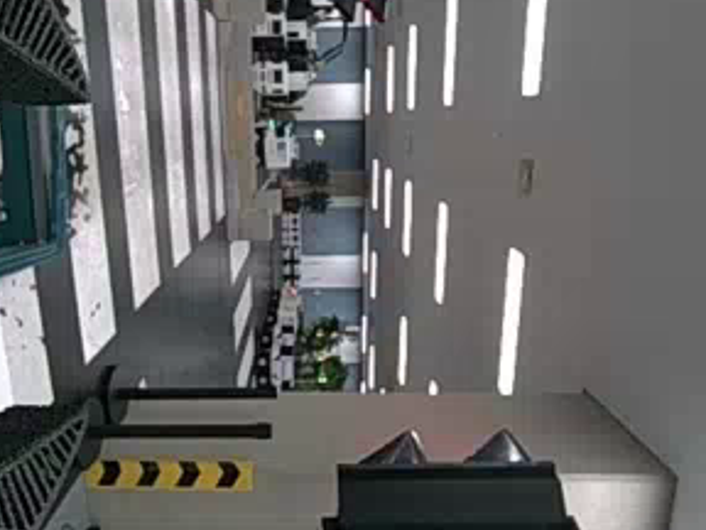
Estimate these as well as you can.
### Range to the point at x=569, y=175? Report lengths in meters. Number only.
3.45

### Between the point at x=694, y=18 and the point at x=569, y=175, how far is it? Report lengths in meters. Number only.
1.18

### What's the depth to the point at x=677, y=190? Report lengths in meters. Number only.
2.49

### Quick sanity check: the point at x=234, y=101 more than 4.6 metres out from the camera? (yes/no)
yes

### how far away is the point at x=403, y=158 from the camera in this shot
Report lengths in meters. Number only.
8.90

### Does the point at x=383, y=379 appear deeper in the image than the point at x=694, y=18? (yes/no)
yes

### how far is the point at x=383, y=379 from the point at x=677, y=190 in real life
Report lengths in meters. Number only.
8.63

